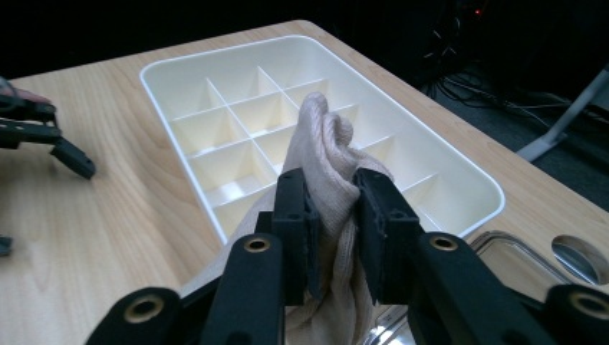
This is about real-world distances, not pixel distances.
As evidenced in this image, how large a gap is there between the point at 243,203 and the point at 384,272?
185mm

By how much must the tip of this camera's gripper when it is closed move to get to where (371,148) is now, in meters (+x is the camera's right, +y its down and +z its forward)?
(0.056, -0.029, 0.188)

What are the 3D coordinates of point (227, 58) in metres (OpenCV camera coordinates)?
(-0.084, -0.126, 0.344)

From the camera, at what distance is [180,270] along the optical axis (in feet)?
0.82

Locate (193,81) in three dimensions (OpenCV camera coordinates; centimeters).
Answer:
(-11.9, -9.8, 33.6)

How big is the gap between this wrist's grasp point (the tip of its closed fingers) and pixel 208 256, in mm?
182

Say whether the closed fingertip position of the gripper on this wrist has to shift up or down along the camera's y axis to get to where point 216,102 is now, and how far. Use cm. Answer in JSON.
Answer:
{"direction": "up", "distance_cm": 8.3}

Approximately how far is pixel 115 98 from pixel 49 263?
0.738 feet

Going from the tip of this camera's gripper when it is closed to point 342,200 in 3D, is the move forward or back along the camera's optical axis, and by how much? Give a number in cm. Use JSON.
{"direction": "back", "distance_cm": 2.5}

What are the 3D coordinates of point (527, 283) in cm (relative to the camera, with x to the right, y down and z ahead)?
(19.2, 9.6, 26.5)

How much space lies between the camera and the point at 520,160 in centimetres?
37.6

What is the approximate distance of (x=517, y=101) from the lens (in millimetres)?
1706

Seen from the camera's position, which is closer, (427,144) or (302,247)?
(302,247)

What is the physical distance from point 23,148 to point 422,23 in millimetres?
1531

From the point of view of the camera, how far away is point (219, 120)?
321 millimetres

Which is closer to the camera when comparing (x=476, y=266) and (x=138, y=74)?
(x=476, y=266)

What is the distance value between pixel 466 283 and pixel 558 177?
1.69 metres

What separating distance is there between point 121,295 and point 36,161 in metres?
0.19

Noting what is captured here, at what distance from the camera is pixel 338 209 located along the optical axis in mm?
87

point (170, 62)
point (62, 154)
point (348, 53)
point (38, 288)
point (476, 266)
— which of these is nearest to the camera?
point (476, 266)

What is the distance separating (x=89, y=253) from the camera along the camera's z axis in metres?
0.25

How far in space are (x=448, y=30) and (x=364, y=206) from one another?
6.179 feet

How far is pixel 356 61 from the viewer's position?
50.5cm

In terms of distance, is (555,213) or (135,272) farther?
(555,213)

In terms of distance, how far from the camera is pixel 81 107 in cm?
37.6

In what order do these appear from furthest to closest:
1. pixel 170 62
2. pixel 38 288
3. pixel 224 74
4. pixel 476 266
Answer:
pixel 224 74
pixel 170 62
pixel 38 288
pixel 476 266

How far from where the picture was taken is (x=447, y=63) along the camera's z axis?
178.5 cm
